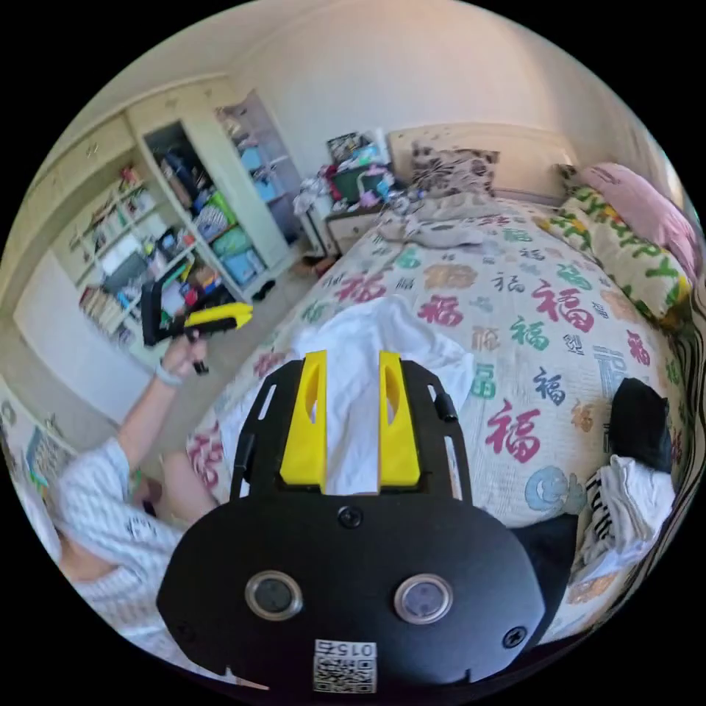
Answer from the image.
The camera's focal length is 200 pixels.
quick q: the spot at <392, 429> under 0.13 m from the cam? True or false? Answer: true
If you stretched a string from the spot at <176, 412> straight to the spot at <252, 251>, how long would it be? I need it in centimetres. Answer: 186.4 cm
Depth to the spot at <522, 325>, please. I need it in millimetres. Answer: 424 mm
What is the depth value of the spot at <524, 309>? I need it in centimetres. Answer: 45.1 cm
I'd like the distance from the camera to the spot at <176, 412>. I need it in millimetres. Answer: 1449 mm
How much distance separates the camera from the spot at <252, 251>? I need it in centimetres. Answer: 200.1 cm
